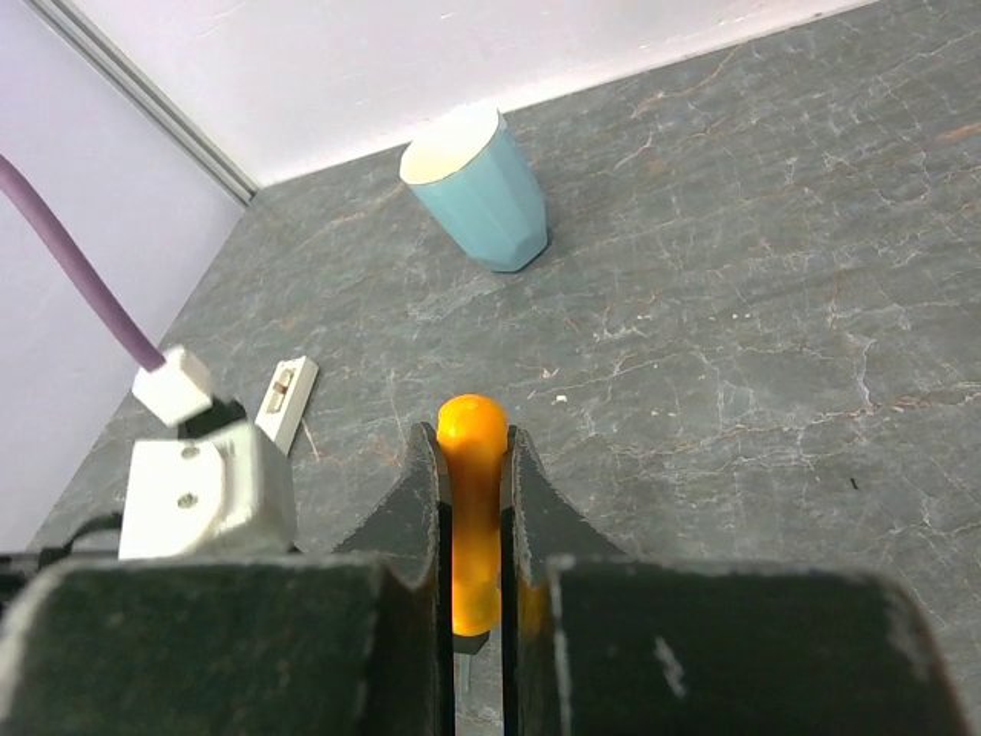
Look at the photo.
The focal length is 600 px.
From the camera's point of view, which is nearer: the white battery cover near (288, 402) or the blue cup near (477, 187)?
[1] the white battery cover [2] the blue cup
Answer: [2]
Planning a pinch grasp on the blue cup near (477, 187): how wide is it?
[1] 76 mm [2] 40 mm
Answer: [1]
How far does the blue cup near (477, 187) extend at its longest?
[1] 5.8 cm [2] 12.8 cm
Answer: [2]
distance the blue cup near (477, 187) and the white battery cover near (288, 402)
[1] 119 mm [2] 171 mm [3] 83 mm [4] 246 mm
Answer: [4]
